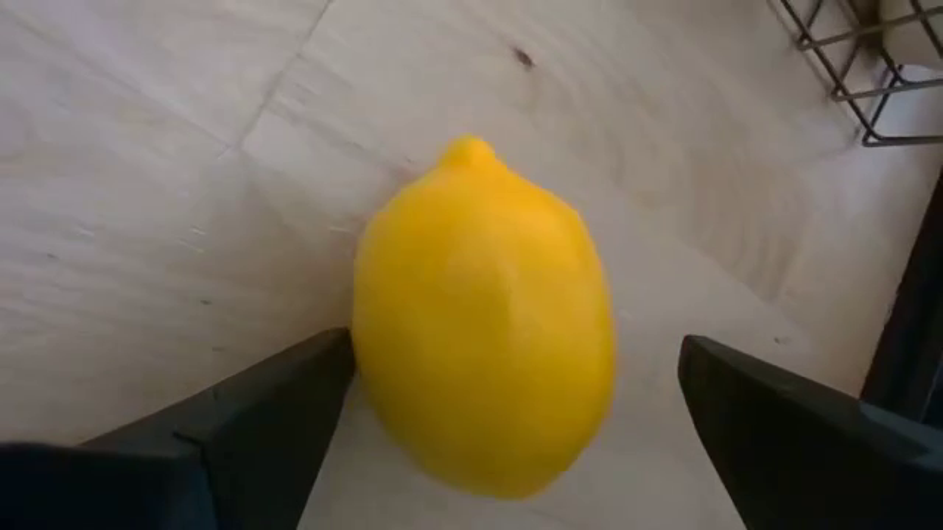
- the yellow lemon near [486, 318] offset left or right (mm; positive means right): -8
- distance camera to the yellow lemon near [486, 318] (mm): 84
